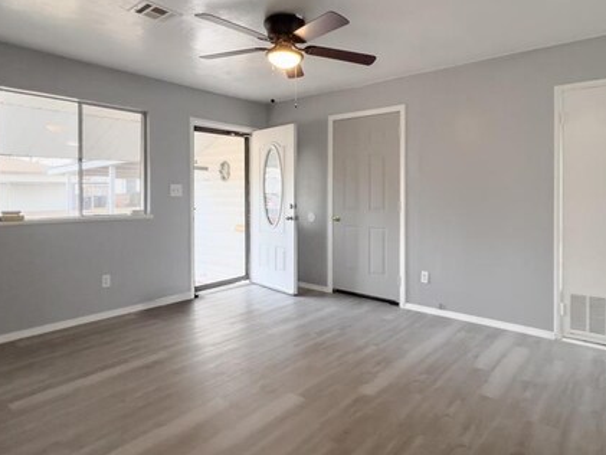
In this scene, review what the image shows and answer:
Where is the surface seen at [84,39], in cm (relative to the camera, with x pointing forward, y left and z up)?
(349, 181, 159)

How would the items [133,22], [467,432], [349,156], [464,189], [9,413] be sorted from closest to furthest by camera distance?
[467,432] → [9,413] → [133,22] → [464,189] → [349,156]

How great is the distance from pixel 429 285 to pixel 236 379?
7.43 ft

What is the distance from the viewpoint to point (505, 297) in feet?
11.5

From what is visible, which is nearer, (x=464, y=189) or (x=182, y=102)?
(x=464, y=189)

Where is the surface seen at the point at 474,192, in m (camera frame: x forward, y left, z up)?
(3.67, -1.71, 0.35)

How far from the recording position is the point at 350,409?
2356mm

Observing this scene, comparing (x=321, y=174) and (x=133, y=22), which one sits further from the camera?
(x=321, y=174)

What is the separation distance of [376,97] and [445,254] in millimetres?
1981

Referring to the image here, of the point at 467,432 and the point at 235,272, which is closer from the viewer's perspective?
the point at 467,432

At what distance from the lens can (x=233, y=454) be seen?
2.03 meters

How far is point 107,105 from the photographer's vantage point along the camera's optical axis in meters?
4.30

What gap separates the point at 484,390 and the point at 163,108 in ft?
14.1

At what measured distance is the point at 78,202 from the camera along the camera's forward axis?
4210mm

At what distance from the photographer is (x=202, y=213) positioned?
6864 millimetres

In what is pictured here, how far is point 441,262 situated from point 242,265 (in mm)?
3105

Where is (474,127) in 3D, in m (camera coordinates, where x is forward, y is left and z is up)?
(3.64, -1.71, 0.99)

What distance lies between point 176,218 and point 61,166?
1238mm

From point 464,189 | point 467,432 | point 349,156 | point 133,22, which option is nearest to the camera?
point 467,432

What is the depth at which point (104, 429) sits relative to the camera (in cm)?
233

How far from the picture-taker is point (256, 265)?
18.5ft

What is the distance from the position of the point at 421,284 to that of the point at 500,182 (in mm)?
1382

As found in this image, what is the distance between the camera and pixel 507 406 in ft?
7.48
